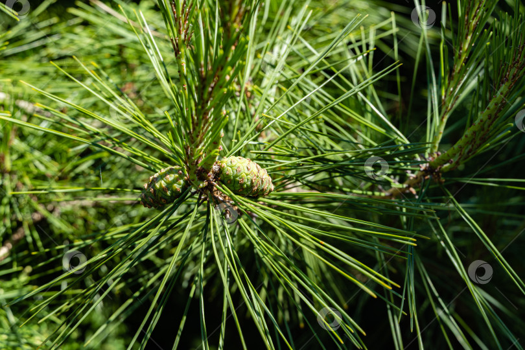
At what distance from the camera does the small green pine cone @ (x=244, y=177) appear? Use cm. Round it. Somewhere near 27 centimeters.
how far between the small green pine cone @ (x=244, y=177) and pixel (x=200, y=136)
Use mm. 36 millimeters or so.
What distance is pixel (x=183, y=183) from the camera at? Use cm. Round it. Maybe 28 centimeters.
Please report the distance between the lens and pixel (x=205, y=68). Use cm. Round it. It's roughly 23 centimeters from the lens.
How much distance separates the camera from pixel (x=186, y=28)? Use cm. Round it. Looks like 28 centimeters.
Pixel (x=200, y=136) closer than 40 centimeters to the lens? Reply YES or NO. YES
